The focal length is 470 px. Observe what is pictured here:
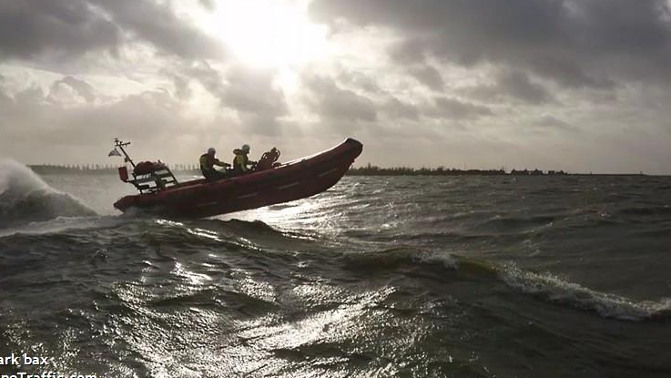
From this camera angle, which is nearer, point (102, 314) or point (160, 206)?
point (102, 314)

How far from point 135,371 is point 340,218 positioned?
11.0m

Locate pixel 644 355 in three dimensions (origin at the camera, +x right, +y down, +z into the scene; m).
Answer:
(2.67, 1.44, 4.08)

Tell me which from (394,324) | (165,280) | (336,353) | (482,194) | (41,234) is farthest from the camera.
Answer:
(482,194)

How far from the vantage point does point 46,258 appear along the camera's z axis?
6.36m

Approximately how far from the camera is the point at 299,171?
12959 mm

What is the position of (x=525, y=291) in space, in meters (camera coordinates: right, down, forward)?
(2.27, 1.23, 5.61)

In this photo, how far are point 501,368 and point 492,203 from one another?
12835 mm

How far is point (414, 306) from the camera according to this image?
16.2 ft

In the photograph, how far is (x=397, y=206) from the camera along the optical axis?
53.8 feet

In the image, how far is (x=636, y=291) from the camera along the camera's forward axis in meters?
6.16

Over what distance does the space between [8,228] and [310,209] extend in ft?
30.1

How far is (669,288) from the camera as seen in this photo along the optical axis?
6.23 m

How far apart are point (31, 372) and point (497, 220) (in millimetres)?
10630

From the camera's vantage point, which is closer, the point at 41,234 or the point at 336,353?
the point at 336,353

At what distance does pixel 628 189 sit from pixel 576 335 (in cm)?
1976

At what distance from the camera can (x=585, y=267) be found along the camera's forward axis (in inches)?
289

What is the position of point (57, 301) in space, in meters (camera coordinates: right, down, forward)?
(-2.76, 1.12, 4.60)

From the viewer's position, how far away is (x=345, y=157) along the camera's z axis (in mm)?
13811

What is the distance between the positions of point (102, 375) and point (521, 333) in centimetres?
353

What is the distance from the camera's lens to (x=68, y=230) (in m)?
8.54

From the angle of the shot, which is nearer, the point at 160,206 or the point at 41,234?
the point at 41,234

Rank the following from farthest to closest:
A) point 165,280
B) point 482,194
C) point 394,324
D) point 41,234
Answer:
1. point 482,194
2. point 41,234
3. point 165,280
4. point 394,324
